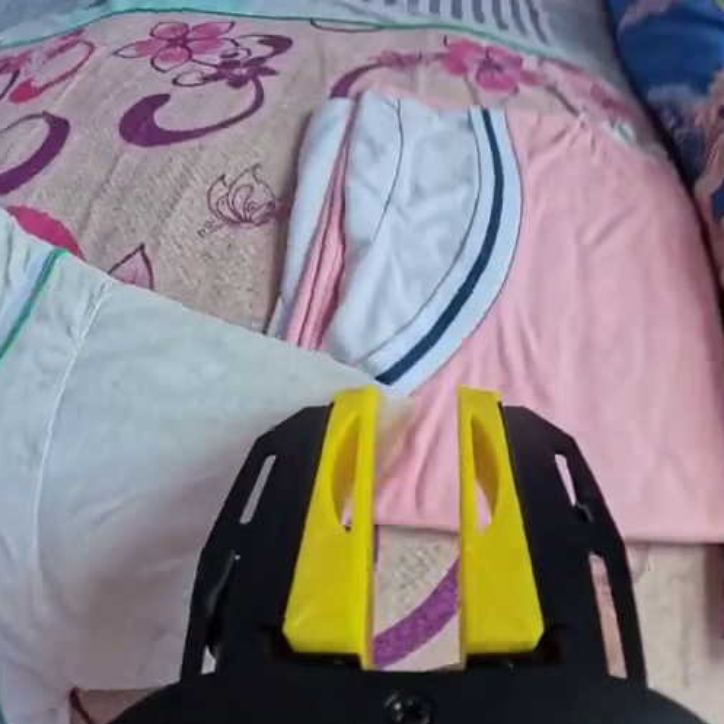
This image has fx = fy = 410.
[INFO] estimated depth of the spot at pixel [605, 348]: 23.4 centimetres.
[INFO] range to the spot at pixel [701, 280]: 26.2 centimetres.
[INFO] the spot at pixel [702, 710] observed depth: 14.1 centimetres.
[INFO] depth to the spot at pixel [514, 344]: 22.8 centimetres.
[INFO] the spot at pixel [402, 354] compared to the spot at pixel [229, 203], nearer: The spot at pixel [402, 354].
[INFO] camera range to the spot at pixel [66, 551]: 17.6 centimetres.
